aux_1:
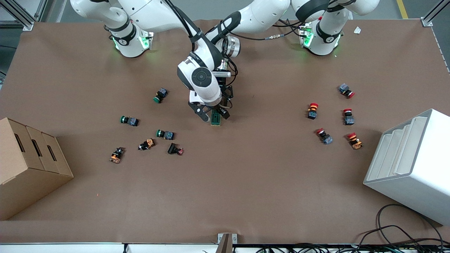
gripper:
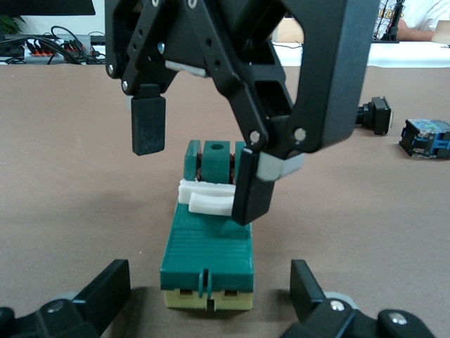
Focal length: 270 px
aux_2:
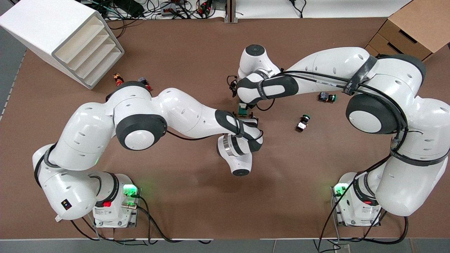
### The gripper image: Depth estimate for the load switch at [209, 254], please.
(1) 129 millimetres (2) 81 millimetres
(1) 129 millimetres

